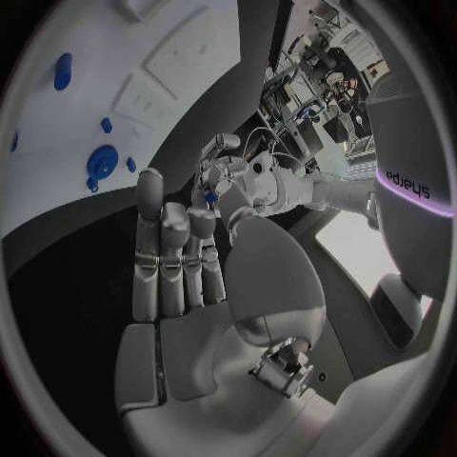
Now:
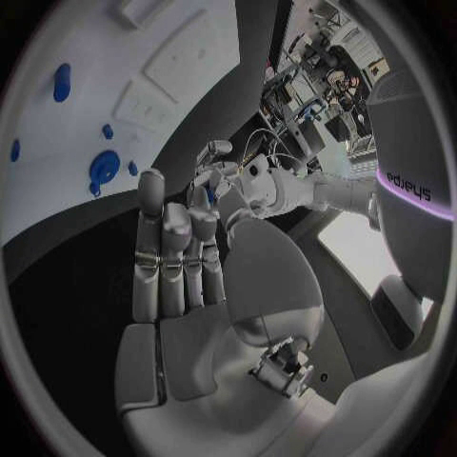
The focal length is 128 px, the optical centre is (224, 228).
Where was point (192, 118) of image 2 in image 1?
[192, 115]
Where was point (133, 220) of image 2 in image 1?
[132, 218]
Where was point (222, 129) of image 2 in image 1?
[221, 128]
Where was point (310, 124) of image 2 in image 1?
[309, 124]
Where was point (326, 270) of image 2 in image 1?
[324, 270]
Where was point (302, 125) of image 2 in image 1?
[301, 125]
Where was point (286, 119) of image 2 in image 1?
[284, 119]
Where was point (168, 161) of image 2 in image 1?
[167, 159]
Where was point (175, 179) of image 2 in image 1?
[173, 178]
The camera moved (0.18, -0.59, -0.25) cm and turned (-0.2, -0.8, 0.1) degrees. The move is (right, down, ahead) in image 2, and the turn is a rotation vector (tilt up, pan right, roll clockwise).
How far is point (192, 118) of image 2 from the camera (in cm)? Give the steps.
In image 1: (192, 115)
Lens distortion: too large to triangulate
Estimated depth ≈ 28.5 cm
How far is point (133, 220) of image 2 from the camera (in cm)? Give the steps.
In image 1: (132, 218)
Lens distortion: too large to triangulate
Estimated depth ≈ 69.4 cm
